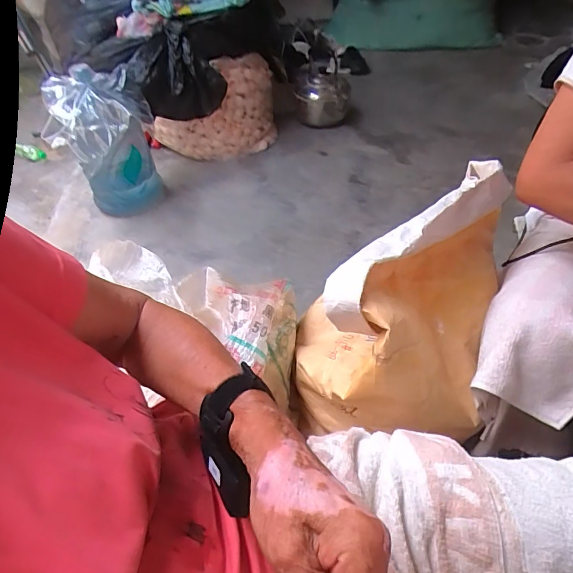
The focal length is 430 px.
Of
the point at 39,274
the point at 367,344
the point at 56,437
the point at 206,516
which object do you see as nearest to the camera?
the point at 56,437

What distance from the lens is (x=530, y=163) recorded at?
60.6 cm

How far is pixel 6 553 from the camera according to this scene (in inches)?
8.21

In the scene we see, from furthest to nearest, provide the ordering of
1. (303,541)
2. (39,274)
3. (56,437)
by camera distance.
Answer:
(39,274) → (56,437) → (303,541)

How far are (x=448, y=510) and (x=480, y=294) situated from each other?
1.369 ft

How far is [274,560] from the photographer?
0.714ft

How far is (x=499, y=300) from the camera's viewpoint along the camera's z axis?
615 millimetres

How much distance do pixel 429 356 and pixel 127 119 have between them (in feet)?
3.752

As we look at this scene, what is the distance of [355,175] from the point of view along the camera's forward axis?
1.598 m

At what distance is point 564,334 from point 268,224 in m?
1.050

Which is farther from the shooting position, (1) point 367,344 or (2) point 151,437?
(1) point 367,344

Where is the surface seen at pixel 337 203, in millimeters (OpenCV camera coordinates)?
(183, -299, 1539)

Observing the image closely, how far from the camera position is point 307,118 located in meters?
1.906

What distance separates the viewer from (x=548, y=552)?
360 millimetres

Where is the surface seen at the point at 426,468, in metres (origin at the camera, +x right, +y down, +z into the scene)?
(0.127, 0.166, 0.388)

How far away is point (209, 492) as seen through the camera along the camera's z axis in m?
0.351

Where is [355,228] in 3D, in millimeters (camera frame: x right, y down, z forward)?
(236, -197, 1446)

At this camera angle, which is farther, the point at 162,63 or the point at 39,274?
the point at 162,63

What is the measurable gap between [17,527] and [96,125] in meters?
1.301

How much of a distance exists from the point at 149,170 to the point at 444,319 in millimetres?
1283

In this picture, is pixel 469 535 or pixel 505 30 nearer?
pixel 469 535

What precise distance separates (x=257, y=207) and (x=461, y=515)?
1286 mm

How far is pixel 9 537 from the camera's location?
211 millimetres
